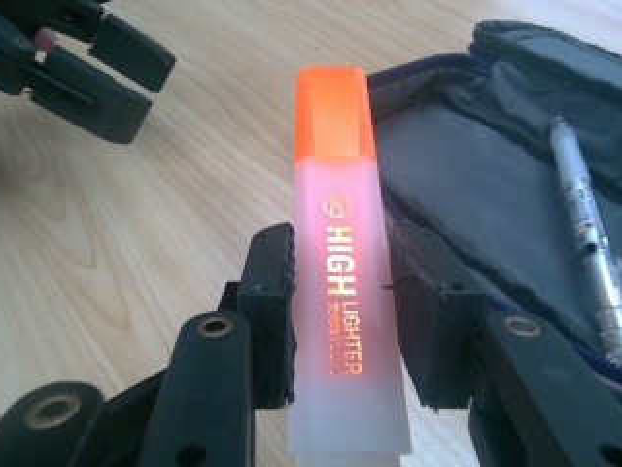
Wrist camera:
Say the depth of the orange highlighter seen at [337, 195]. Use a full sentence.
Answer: The estimated depth of the orange highlighter seen at [337, 195] from the camera is 10.5 centimeters.
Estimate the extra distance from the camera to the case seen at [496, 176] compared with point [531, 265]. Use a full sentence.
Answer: Relative to the camera, the case seen at [496, 176] is deeper than point [531, 265] by 3.7 centimeters.
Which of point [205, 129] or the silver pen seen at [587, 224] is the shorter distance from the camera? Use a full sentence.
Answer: Between point [205, 129] and the silver pen seen at [587, 224], the one more in the foreground is the silver pen seen at [587, 224].
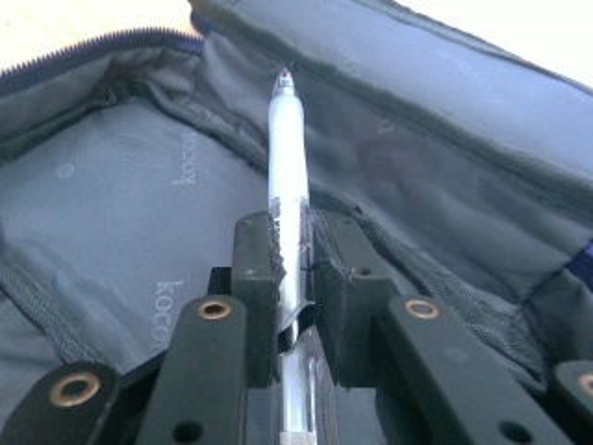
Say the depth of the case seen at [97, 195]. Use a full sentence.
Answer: The estimated depth of the case seen at [97, 195] from the camera is 14.2 centimeters.
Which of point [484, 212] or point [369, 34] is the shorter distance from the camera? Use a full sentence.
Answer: Between point [484, 212] and point [369, 34], the one more in the foreground is point [484, 212].
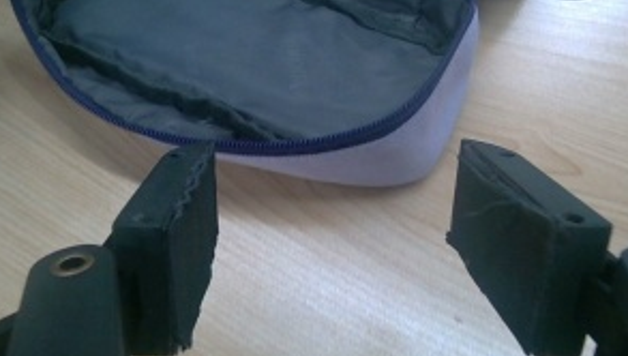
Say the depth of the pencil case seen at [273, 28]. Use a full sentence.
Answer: The estimated depth of the pencil case seen at [273, 28] from the camera is 23.3 centimeters.
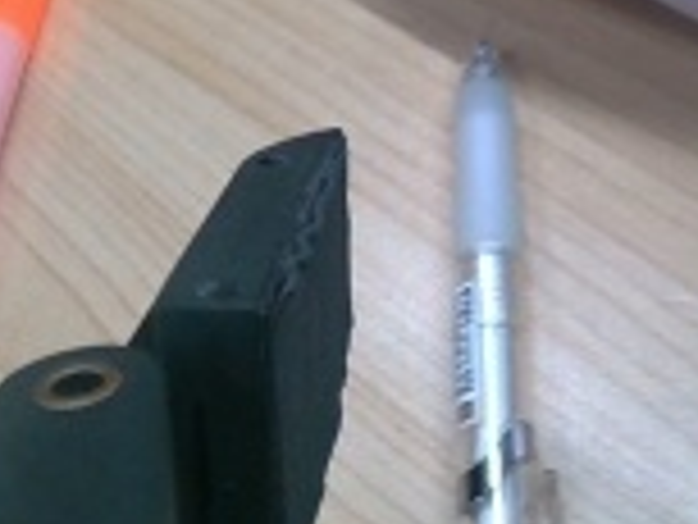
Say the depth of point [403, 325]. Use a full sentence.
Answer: The estimated depth of point [403, 325] from the camera is 17.0 centimeters.
